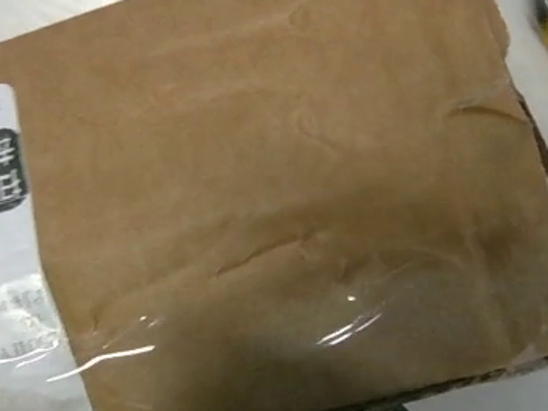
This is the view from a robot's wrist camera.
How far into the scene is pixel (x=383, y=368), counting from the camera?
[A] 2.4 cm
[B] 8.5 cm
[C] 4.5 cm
B
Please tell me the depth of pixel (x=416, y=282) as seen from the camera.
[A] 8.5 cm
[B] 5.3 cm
A
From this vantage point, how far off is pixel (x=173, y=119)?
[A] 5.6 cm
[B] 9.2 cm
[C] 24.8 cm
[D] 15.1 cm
B
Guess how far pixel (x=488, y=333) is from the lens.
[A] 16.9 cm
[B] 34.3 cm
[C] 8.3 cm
C
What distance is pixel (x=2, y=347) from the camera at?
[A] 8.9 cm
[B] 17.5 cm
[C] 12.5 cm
A
